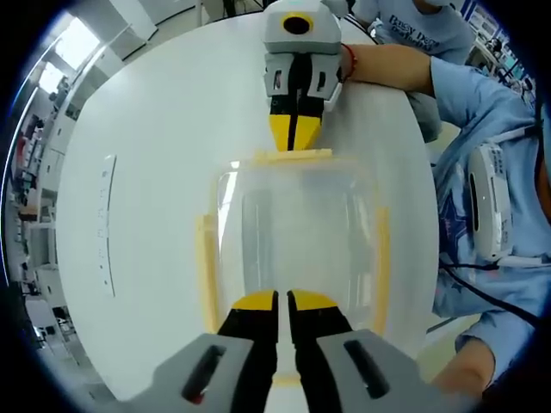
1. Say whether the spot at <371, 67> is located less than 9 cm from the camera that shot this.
no
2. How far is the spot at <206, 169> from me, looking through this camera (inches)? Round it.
About 9 in.
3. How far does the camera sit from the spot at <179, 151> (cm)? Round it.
About 24 cm from the camera.
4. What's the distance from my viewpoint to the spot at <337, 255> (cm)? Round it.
That's 20 cm.
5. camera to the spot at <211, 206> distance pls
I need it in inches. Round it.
9 in or so.
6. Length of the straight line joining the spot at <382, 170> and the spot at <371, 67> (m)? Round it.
That's roughly 0.16 m.
